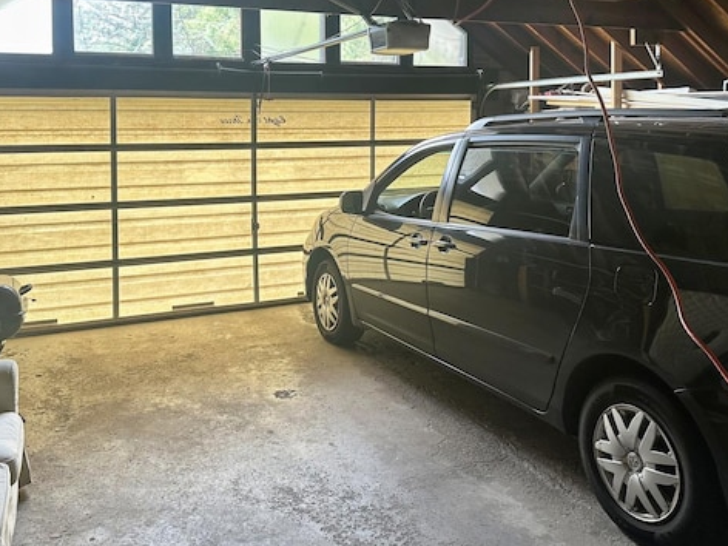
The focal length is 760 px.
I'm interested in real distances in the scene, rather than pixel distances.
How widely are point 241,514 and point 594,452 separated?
1.50 m

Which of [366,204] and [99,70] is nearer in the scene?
[366,204]

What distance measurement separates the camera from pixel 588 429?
314 cm

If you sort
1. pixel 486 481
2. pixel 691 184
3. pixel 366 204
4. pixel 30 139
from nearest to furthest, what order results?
pixel 691 184
pixel 486 481
pixel 366 204
pixel 30 139

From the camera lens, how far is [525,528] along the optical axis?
10.2 feet

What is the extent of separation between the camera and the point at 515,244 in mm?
3511

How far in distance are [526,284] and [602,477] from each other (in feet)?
2.87

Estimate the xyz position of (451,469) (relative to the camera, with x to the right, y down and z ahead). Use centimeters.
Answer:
(42, 94, 365)

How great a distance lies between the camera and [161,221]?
670 cm

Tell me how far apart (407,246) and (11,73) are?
12.0ft

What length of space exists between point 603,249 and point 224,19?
4.94 meters

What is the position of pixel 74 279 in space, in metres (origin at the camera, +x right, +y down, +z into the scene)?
(-2.47, 0.06, 6.41)

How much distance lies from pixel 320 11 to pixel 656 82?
13.8 ft

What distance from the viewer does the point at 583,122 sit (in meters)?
3.35

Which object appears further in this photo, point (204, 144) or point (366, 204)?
point (204, 144)

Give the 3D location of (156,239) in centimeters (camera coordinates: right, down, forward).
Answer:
(-185, -30, 669)

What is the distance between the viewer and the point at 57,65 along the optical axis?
610cm

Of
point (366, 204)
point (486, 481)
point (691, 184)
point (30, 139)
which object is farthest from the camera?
point (30, 139)

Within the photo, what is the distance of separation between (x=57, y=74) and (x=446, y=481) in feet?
15.2

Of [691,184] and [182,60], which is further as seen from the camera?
[182,60]

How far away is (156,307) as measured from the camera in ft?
22.2

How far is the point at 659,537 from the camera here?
2.84 meters

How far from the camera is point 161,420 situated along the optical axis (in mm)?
4306
